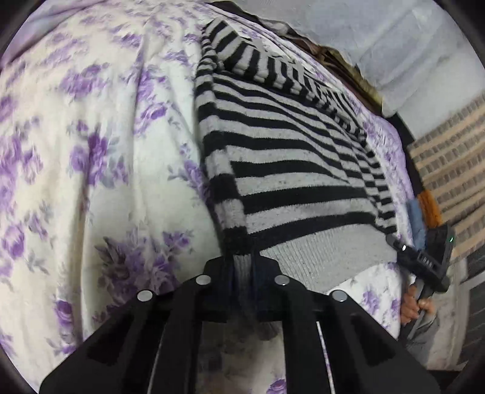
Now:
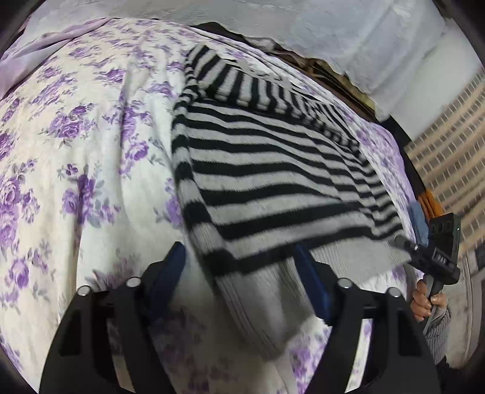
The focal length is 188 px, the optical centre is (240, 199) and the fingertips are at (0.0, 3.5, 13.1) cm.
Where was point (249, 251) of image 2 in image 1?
[264, 225]
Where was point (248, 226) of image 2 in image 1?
[264, 198]
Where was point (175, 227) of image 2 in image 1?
[191, 191]
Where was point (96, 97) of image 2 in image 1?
[112, 58]
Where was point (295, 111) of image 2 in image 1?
[309, 94]
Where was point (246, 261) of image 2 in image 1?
[260, 235]
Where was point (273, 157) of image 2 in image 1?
[289, 134]
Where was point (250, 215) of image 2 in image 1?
[267, 188]
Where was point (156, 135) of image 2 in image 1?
[174, 99]
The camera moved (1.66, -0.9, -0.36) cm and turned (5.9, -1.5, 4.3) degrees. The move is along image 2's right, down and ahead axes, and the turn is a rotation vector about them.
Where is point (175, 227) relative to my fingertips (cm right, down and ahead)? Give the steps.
Match in image 1: (191, 191)
Lens distortion: too large to triangulate
Depth ≈ 11.2 cm
Right of the camera ≈ -4.1 cm
Down from the camera ≈ 1.8 cm
From the fingertips = (right, down, depth) - fingertips = (-4.1, 1.8, 11.2) - (0.0, 3.5, 13.1) = (-4.1, -1.7, -1.9) cm
If I closed now, would that point be between the fingertips? no
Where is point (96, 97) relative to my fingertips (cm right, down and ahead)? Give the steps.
Match in image 1: (112, 58)
Lens distortion: noticeable, but triangulation still works here
Without the rotation = (112, 58) rotated by (-5.9, 1.5, -4.3) degrees = (118, 97)
Disparity in x = 118 - 96 = 22 px
Pixels from centre = 118 - 240 = -122 px
Depth = (focal length × move right - pixels from centre × move ahead) / disparity = (188 × 1.66 - (-122) × (-0.36)) / 22 = (312.08 - 43.92) / 22 = 268.16 / 22 = 12.2 cm
Right of the camera ≈ -14.2 cm
Down from the camera ≈ -10.0 cm
From the fingertips = (right, down, depth) - fingertips = (-14.2, -10.0, 12.2) - (0.0, 3.5, 13.1) = (-14.2, -13.5, -0.9) cm
If I closed now, would that point be between the fingertips? no
